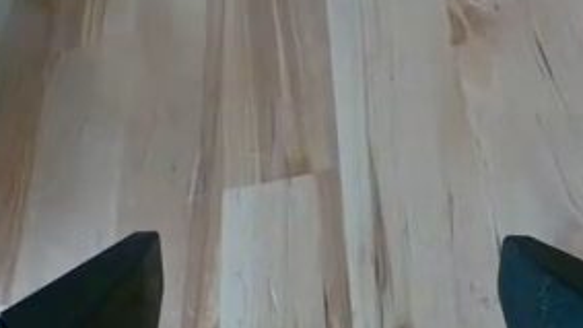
[INFO] 3D distance between the surface at (9,314) and the surface at (330,79): 18 cm.
[INFO] less depth (the surface at (324,250) vs the surface at (9,314)): The surface at (9,314).
[INFO] range to the surface at (99,176): 26 cm.
[INFO] the surface at (330,79) distance from lens: 25 cm.
[INFO] straight-line distance the surface at (248,203) to the surface at (340,15): 8 cm.
[INFO] camera depth of the surface at (225,188): 24 cm.
